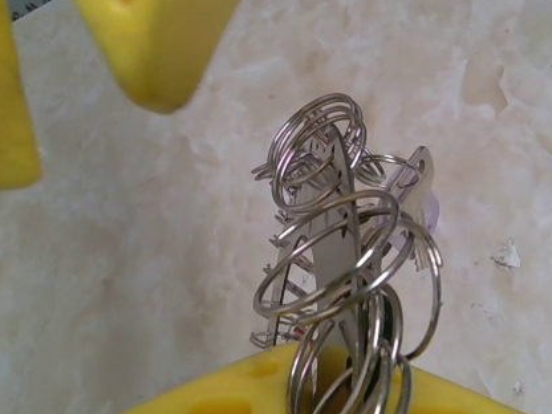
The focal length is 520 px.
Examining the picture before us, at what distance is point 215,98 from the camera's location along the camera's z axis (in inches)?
16.22

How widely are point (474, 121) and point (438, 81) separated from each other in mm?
40

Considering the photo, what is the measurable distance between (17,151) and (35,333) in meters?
0.364

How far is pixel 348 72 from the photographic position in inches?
14.22

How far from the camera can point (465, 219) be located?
27.9cm

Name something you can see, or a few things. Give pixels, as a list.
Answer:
- keyring (341,222)

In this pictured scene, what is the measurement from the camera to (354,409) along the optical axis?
0.068 meters

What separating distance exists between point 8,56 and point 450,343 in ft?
0.775

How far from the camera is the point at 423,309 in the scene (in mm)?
270

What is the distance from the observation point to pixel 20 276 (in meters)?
0.427

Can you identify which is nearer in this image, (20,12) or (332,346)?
(332,346)

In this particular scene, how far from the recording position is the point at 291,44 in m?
0.399

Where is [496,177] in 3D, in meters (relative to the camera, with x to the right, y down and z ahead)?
(0.123, -0.017, 0.280)

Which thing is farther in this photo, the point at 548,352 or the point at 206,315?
the point at 206,315

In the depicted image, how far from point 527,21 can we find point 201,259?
260 mm

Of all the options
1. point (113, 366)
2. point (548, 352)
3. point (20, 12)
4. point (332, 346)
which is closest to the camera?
point (332, 346)

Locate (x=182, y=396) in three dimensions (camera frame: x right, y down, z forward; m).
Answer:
(-0.013, 0.026, 0.075)

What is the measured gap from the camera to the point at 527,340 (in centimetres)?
24.1
